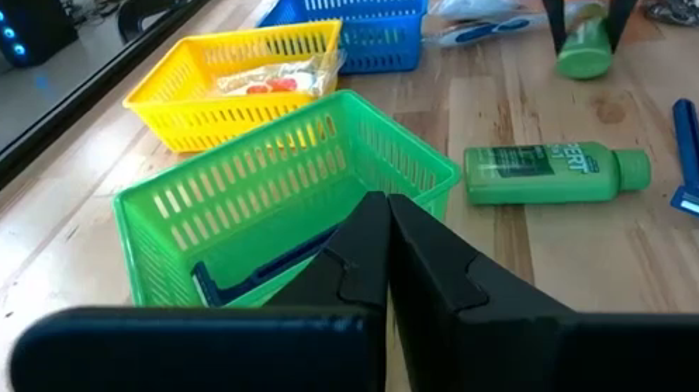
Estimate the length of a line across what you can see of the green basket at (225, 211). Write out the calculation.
True size ≈ 15.7 cm
Edge pixels: (123, 251), (423, 143)
Size in pixels = sqrt((423 - 123)^2 + (251 - 143)^2) = 319 px
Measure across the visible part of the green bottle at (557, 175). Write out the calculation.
True size ≈ 3.3 cm
Edge pixels: (556, 144), (558, 201)
Size in pixels = sqrt((558 - 556)^2 + (201 - 144)^2) = 57 px
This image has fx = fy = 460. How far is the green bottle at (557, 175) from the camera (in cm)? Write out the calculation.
Distance from the camera = focal length * true size / size in pixels = 460 * 3.3 / 57 = 26.6 cm
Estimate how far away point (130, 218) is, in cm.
24.6
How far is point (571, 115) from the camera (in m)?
0.33
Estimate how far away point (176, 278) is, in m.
0.25
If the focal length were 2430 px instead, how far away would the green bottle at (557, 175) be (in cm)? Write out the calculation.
Distance from the camera = focal length * true size / size in pixels = 2430 * 3.3 / 57 = 140.7 cm
